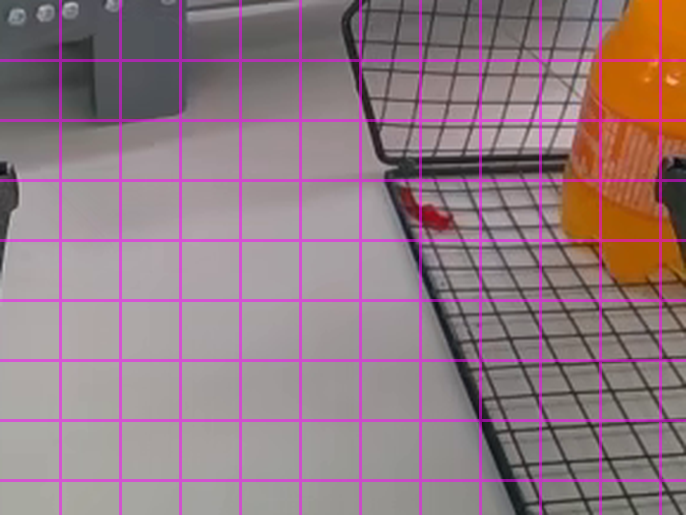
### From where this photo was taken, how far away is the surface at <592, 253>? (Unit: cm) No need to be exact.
36 centimetres

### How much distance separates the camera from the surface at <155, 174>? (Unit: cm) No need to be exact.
37 centimetres

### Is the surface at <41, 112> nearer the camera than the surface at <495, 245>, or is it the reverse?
the surface at <495, 245>

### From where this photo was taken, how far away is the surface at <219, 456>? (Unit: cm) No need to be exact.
27 centimetres

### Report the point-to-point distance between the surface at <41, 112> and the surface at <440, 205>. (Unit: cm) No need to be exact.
18 centimetres

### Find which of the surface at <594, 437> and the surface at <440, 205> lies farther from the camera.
the surface at <440, 205>

